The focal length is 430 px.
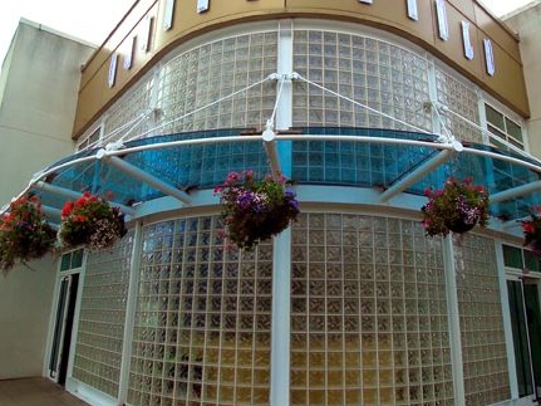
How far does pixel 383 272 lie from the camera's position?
6266mm

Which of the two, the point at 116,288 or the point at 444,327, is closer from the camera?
the point at 444,327

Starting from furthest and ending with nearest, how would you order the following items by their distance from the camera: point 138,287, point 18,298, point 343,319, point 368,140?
point 18,298 → point 138,287 → point 343,319 → point 368,140

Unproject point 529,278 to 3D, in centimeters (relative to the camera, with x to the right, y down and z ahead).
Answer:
(531, 153, 874)

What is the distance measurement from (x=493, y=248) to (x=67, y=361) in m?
8.88

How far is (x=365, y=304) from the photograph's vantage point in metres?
6.10

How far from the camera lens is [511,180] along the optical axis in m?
6.49

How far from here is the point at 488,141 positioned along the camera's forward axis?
8.80 m

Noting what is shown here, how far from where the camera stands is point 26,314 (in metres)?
10.6

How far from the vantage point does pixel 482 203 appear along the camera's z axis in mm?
5284

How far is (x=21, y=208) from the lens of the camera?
7.37 m

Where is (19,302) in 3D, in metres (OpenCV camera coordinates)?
(-6.00, 2.35, 10.60)

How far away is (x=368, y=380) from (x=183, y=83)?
18.9 ft

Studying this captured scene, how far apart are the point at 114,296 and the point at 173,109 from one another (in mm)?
3512

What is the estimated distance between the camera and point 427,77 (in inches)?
305

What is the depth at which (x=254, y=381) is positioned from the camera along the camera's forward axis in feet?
19.2

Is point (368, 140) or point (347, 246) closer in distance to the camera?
point (368, 140)

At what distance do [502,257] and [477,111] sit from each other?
3.04 metres

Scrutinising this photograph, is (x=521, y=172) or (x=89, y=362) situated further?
(x=89, y=362)

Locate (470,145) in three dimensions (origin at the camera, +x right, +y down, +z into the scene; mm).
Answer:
(2557, -745, 5384)

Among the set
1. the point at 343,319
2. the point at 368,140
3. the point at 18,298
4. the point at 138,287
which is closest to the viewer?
the point at 368,140

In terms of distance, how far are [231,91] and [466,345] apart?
18.2 feet

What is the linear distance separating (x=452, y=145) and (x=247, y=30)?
415cm
